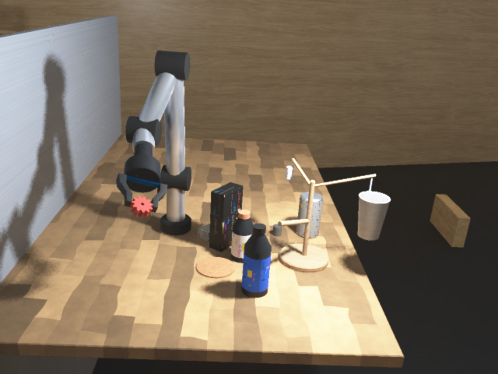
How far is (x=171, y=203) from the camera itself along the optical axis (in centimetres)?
136.9

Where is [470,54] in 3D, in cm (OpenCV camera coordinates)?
(202.9, -121.6, 450.0)

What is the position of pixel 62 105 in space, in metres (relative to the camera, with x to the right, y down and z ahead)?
(-0.560, -0.244, 1.474)

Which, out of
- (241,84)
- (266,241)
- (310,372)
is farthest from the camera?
(241,84)

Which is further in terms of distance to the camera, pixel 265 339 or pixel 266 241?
pixel 266 241

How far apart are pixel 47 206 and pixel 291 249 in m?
0.698

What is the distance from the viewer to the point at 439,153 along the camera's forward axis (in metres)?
4.821

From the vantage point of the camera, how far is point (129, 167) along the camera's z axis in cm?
108.2

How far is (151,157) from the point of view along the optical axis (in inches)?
43.59

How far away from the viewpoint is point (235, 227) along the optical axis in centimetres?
124.4

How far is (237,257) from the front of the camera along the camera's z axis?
1.264 meters

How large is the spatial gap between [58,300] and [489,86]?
467.3cm

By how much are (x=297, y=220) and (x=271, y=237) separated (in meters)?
0.218

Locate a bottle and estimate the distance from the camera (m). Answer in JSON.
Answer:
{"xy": [240, 235], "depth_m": 1.239}

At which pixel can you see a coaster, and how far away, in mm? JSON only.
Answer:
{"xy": [215, 267], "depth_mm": 1232}

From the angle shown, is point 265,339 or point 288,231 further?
point 288,231

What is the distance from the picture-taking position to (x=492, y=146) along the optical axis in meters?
4.970

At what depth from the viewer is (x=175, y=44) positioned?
3.765 meters

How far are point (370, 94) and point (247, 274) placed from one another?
3589mm
